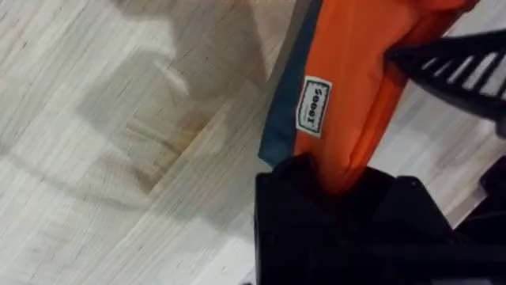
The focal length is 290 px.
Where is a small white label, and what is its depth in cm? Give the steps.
Location: (311, 108)
Edges: (306, 131), (318, 78)
Span in the image = √((318 - 306)² + (131 - 78)²) = 54 px
Physical span ≈ 3.3 cm
Distance = focal length · physical span / span in the image = 290 · 3.3 / 54 = 17.7 cm
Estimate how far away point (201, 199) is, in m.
0.246
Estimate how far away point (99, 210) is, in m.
0.222
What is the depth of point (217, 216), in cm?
25.8
